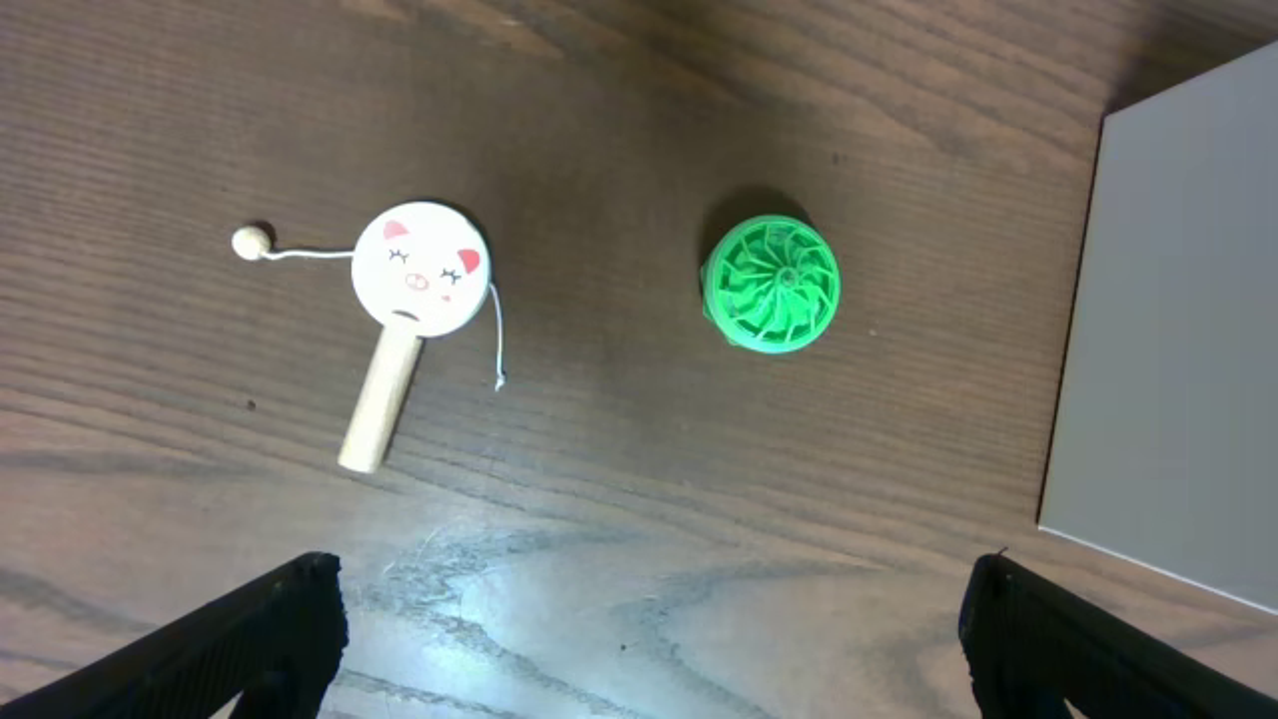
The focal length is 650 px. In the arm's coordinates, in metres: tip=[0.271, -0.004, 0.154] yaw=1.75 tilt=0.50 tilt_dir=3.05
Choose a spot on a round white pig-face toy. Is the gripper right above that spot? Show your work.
Round white pig-face toy: pixel (420, 262)
Spot straight below the gripper: (581, 454)
Gap right in the picture ~ -0.061 m
Gap up in the picture ~ 0.072 m
Picture right, in the arm's axes = (cos(yaw), sin(yaw)) = (cos(1.75), sin(1.75)) = (-0.178, 0.984)
Picture up, in the arm's axes = (-sin(yaw), cos(yaw)) = (-0.984, -0.178)
Move = gap right * picture right + gap up * picture up = -0.061 * (-0.178, 0.984) + 0.072 * (-0.984, -0.178) = (-0.060, -0.073) m
Goal = tip + move = (0.271, -0.004) + (-0.060, -0.073) = (0.211, -0.077) m
Distance to move = sqrt((-0.060)**2 + (-0.073)**2) = 0.094 m
Lined up (within 0.02 m)? 0.094 >= 0.02, so no
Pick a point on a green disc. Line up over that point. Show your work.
Green disc: pixel (769, 270)
Spot straight below the gripper: (581, 454)
Gap right in the picture ~ 0.067 m
Gap up in the picture ~ 0.070 m
Picture right, in the arm's axes = (cos(yaw), sin(yaw)) = (cos(1.75), sin(1.75)) = (-0.178, 0.984)
Picture up, in the arm's axes = (-sin(yaw), cos(yaw)) = (-0.984, -0.178)
Move = gap right * picture right + gap up * picture up = 0.067 * (-0.178, 0.984) + 0.070 * (-0.984, -0.178) = (-0.081, 0.053) m
Goal = tip + move = (0.271, -0.004) + (-0.081, 0.053) = (0.190, 0.049) m
Distance to move = sqrt((-0.081)**2 + 0.053**2) = 0.097 m
Lined up before the move (within 0.02 m)? 0.097 >= 0.02, so no
